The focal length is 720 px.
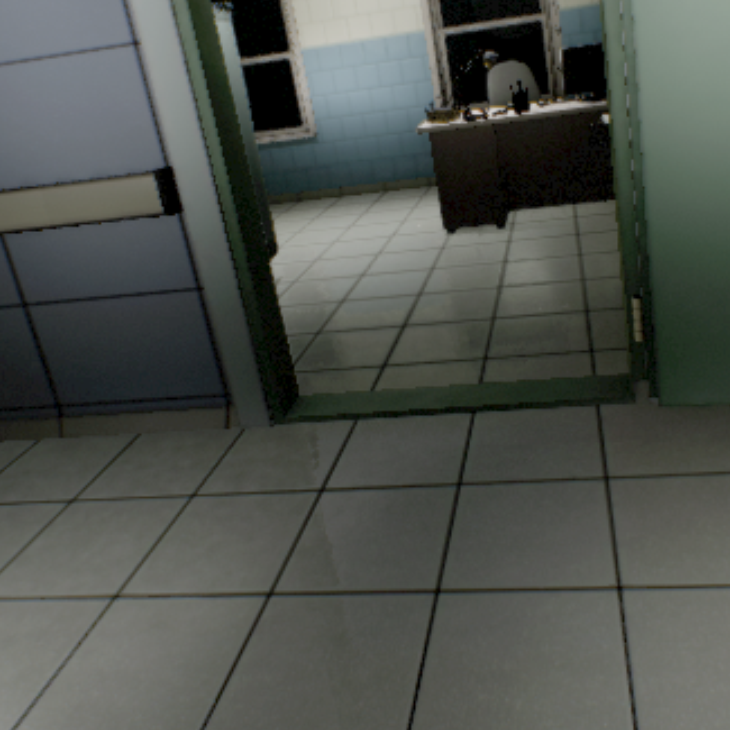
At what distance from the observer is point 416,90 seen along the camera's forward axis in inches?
283

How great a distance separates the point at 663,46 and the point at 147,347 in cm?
239

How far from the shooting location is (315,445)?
301 centimetres

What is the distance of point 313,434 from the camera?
122 inches

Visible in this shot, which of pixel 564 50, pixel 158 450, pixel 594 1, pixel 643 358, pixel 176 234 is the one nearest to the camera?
pixel 643 358

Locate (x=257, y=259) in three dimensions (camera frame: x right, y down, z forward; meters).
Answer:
(-0.43, -0.45, 3.02)

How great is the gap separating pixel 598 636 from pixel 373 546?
0.76 metres

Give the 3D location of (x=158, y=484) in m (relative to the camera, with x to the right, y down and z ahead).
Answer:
(-0.77, 0.43, 2.99)

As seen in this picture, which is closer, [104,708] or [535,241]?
[104,708]

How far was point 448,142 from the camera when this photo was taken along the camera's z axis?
17.3ft

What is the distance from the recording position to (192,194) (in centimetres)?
284

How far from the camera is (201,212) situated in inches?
113

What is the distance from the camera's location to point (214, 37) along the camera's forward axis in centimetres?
272

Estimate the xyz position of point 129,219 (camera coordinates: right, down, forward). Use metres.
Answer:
(-0.92, -0.60, 2.93)

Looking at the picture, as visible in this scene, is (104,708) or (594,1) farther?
(594,1)

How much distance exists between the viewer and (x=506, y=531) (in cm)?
228

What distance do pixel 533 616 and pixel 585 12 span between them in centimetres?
631

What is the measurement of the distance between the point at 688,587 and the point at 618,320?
1.85 meters

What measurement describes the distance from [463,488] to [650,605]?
773 mm

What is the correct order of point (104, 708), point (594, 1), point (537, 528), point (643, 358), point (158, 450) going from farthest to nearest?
point (594, 1), point (158, 450), point (643, 358), point (537, 528), point (104, 708)

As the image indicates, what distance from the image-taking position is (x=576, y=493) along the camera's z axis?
7.79 ft

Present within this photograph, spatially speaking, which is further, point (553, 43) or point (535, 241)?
point (553, 43)

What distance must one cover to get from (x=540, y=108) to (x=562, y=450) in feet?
11.4
